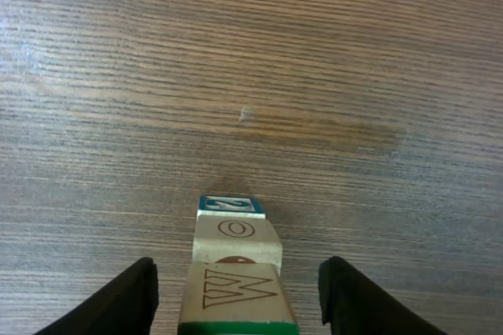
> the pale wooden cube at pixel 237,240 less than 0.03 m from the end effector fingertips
Yes
